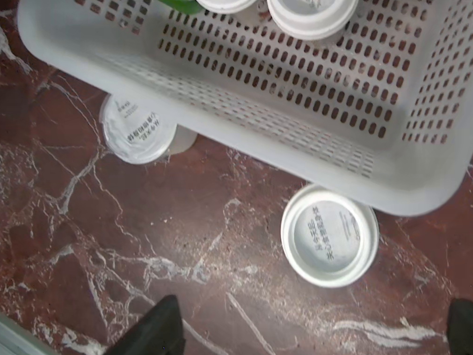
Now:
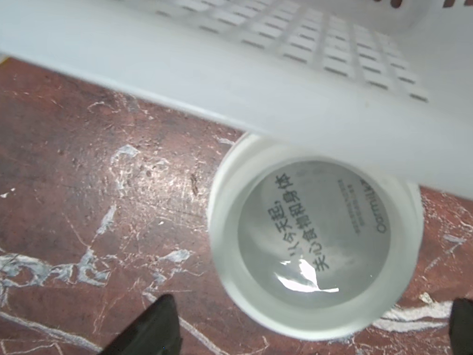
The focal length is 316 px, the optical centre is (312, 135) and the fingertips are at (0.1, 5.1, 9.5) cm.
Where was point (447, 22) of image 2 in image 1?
[401, 147]
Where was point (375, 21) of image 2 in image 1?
[370, 143]
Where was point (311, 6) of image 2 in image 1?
[337, 134]
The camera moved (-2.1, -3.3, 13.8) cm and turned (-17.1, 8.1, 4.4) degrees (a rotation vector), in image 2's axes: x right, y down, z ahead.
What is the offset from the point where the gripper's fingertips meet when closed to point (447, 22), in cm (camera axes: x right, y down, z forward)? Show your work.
Same point in image 1: (401, 147)
Lens distortion: small
Without the rotation = (401, 147) rotated by (17.1, -8.1, -4.4) degrees = (353, 46)
Shift in x = 353 - 447 = -94 px
Pixels from centre = 353 - 312 = 41 px
Depth = (focal length * move right - pixels from centre * move ahead) / shift = (316 * (-2.1) - 41 * 13.8) / (-94) = (-663.6 - 565.8) / (-94) = -1229.4 / (-94) = 13.1 cm
Right of the camera ~ 5.6 cm
Down from the camera ~ -4.4 cm
Offset = (right, down, depth) - fingertips = (5.6, -4.4, 13.1) - (0.1, 5.1, 9.5) = (5.5, -9.5, 3.6) cm
Would closing now pinch that exact spot? no
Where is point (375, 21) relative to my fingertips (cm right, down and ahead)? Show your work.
Same point in image 1: (370, 143)
Lens distortion: small
Without the rotation = (370, 143) rotated by (17.1, -8.1, -4.4) degrees = (323, 44)
Shift in x = 323 - 375 = -52 px
Pixels from centre = 323 - 312 = 11 px
Depth = (focal length * move right - pixels from centre * move ahead) / shift = (316 * (-2.1) - 11 * 13.8) / (-52) = (-663.6 - 151.8) / (-52) = -815.4 / (-52) = 15.7 cm
Right of the camera ~ 3.2 cm
Down from the camera ~ -5.3 cm
Offset = (right, down, depth) - fingertips = (3.2, -5.3, 15.7) - (0.1, 5.1, 9.5) = (3.1, -10.4, 6.2) cm
Would closing now pinch that exact spot? no
